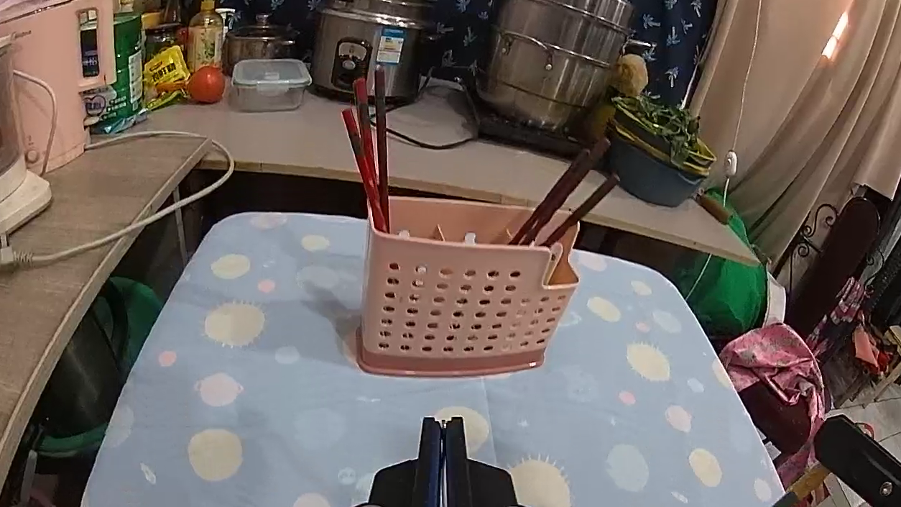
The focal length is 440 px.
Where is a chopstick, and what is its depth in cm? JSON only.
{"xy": [603, 190], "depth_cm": 30.5}
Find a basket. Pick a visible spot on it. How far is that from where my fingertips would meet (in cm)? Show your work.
Where the fingertips would meet: at (442, 429), depth ≈ 13.1 cm
Basket: at (451, 300), depth ≈ 35.2 cm
Forward = object depth - fingertip depth = 35.2 - 13.1 = 22.1 cm
Right of the fingertips ≈ 0.7 cm
Down from the fingertips ≈ -4.6 cm
Distance = √(forward² + right² + down²) = √(22.1² + 0.7² + (-4.6)²) = 22.6 cm
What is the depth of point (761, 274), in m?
1.004
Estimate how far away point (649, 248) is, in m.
0.875
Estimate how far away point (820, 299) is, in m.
1.054
